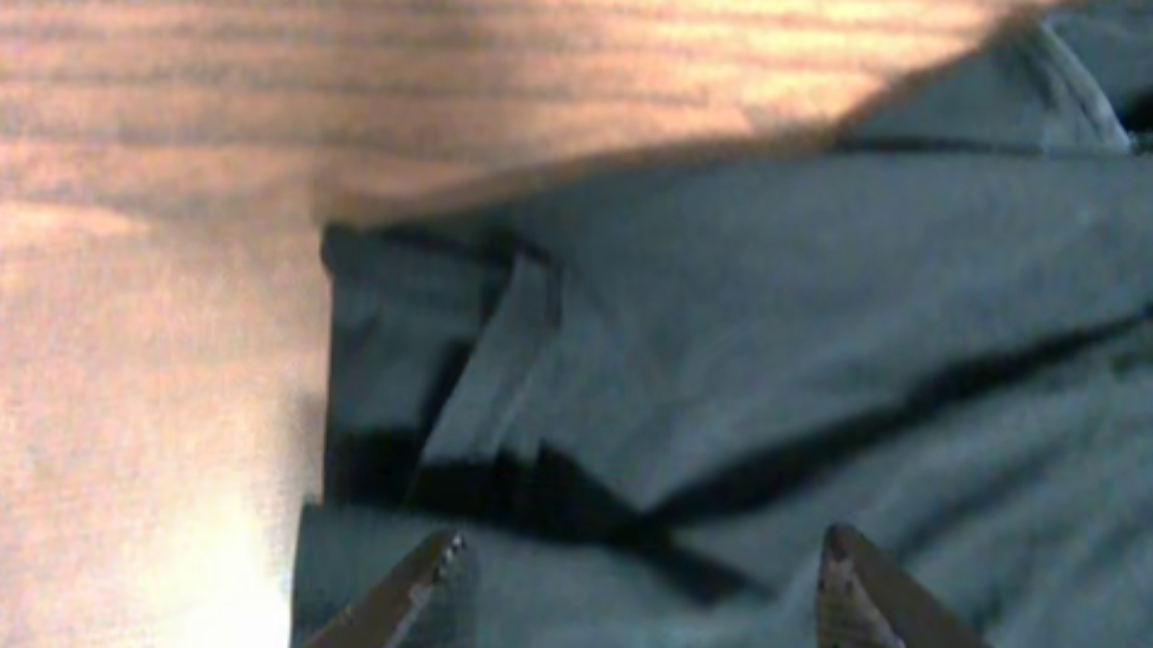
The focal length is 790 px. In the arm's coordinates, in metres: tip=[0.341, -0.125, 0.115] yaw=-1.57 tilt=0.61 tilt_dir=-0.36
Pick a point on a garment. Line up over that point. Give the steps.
Garment: pixel (975, 334)
Where the gripper would land: (517, 464)
Offset right in the picture ≈ 0.137 m
Offset up in the picture ≈ 0.037 m
Picture right, in the arm's axes = (cos(yaw), sin(yaw)) = (cos(-1.57), sin(-1.57)) = (0.001, -1.000)
Picture up, in the arm's axes = (-sin(yaw), cos(yaw)) = (1.000, 0.001)
Move = offset right × picture right + offset up × picture up = 0.137 × (0.001, -1.000) + 0.037 × (1.000, 0.001) = (0.037, -0.137) m
Goal = tip + move = (0.341, -0.125) + (0.037, -0.137) = (0.378, -0.262) m
Distance to move = √(0.037² + (-0.137)²) = 0.142 m
Lined up already (within 0.02 m)? 0.142 ≥ 0.02, so no
